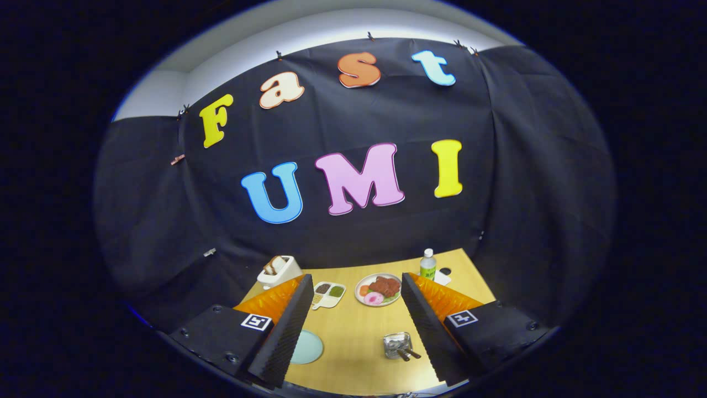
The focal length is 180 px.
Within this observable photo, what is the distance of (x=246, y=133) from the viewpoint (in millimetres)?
701

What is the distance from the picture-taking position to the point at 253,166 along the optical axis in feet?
2.508

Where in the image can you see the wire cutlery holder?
[397, 345]

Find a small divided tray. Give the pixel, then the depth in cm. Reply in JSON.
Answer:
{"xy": [328, 293], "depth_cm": 71.3}

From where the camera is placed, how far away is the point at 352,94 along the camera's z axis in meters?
0.656

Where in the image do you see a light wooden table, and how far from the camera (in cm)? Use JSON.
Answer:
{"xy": [353, 332], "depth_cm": 48.6}

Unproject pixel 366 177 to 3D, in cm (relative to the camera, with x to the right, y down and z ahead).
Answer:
(3.6, -14.8, 78.9)

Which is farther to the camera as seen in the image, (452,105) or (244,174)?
(244,174)

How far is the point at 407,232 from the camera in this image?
0.897m

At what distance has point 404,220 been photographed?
871mm

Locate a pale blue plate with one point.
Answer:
(305,346)

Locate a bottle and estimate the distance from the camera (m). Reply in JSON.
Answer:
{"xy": [427, 263], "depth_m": 0.574}

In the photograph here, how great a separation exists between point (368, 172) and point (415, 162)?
21.9 cm

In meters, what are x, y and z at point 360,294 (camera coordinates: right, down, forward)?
(0.011, 0.420, 0.674)

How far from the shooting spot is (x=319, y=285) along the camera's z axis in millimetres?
778

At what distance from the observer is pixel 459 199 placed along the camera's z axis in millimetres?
836

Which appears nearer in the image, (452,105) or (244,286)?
(452,105)

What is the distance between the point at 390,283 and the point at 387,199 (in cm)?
43.0

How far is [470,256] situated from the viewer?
987 mm

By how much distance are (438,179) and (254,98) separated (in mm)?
1032

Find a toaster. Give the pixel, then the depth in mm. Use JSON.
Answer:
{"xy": [279, 269], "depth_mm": 727}

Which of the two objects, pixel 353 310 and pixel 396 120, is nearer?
pixel 353 310

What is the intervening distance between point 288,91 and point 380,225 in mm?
878
